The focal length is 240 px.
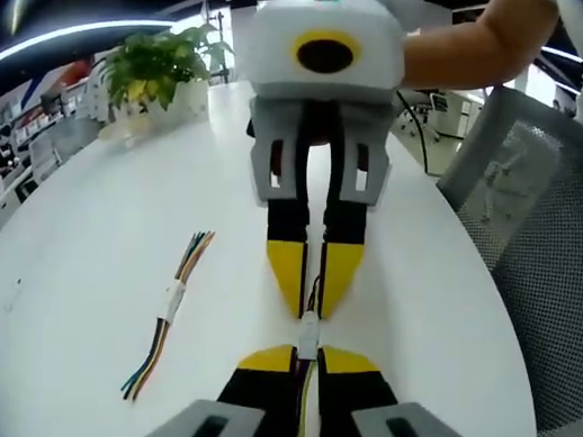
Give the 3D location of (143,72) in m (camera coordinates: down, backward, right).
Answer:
(-0.372, -0.428, -0.379)

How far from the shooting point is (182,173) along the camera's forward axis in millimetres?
329

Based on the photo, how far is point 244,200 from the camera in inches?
10.10

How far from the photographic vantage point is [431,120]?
2.71 meters

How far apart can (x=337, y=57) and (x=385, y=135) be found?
5.9cm

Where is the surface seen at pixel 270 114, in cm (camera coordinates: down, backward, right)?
(-6.0, -12.7, -1.3)

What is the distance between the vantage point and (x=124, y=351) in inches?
4.80

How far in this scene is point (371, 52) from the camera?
7.7cm

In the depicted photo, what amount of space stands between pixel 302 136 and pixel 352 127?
0.03 metres

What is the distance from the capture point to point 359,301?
151 mm

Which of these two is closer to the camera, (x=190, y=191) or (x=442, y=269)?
(x=442, y=269)

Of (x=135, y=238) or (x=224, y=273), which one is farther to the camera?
(x=135, y=238)

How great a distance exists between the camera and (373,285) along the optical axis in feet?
0.53

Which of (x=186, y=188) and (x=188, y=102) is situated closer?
(x=186, y=188)

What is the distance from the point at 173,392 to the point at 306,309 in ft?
0.35

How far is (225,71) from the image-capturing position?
1781mm

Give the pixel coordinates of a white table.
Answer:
[89, 294]

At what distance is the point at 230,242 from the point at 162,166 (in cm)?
25.5
